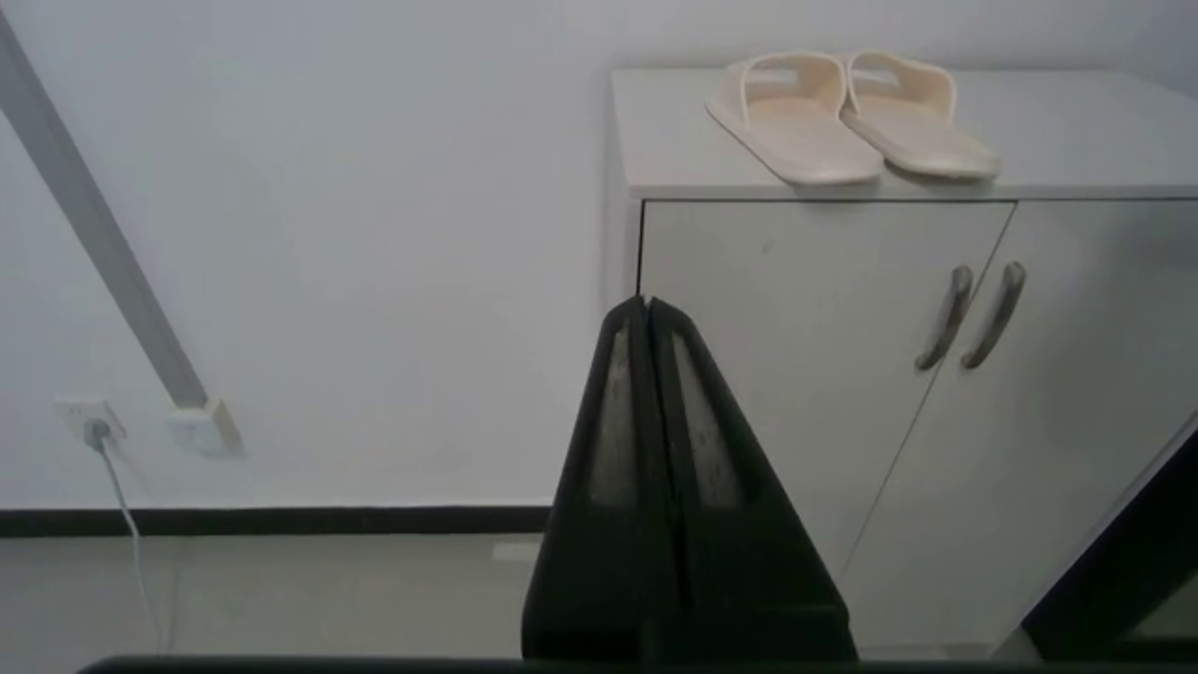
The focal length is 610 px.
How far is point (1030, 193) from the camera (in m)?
0.401
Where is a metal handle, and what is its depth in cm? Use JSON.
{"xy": [955, 309], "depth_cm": 43.9}
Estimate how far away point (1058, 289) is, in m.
0.454
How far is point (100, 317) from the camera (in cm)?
73.3
